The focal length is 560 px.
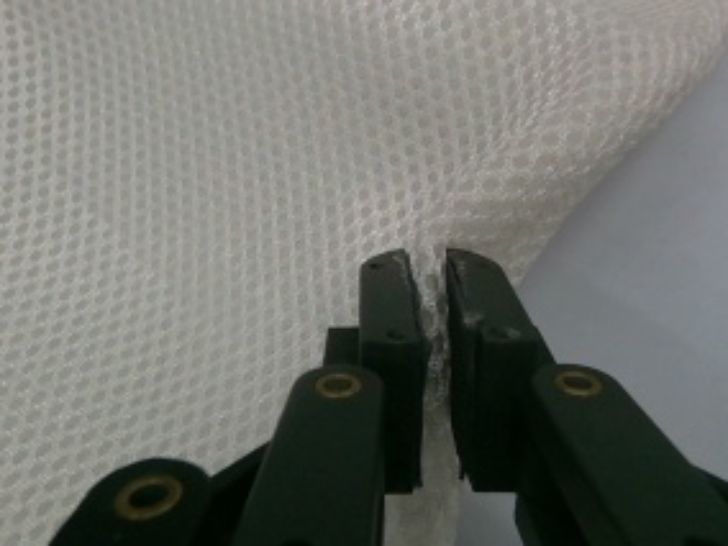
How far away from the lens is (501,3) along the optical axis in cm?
12.9

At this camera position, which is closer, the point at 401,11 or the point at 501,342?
the point at 501,342

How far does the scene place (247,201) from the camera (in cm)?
14.5

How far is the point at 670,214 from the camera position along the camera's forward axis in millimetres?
135

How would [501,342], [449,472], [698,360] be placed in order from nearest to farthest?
1. [501,342]
2. [449,472]
3. [698,360]

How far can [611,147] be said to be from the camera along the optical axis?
4.44 inches

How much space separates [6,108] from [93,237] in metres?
0.050

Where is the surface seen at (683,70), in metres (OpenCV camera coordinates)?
(0.068, -0.043, 0.115)

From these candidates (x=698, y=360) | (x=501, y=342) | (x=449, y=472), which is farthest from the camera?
(x=698, y=360)

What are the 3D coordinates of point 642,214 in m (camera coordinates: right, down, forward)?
(0.070, -0.015, 0.136)

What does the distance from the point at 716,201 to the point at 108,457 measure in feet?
0.493

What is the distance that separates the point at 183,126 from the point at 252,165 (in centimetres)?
2.8

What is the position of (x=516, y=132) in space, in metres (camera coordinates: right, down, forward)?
(0.033, -0.030, 0.118)

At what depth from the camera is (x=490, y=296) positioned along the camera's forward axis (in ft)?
0.271

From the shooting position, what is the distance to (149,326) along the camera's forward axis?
13.4cm

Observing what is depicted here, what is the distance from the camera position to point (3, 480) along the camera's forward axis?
0.114 meters

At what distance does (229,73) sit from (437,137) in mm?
67

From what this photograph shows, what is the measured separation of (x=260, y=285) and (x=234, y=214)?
2.5 cm

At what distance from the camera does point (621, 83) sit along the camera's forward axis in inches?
4.42

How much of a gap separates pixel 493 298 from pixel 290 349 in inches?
2.00

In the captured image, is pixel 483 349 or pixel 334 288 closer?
pixel 483 349

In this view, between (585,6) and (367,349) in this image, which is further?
(585,6)

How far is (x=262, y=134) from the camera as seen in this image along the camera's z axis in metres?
0.151
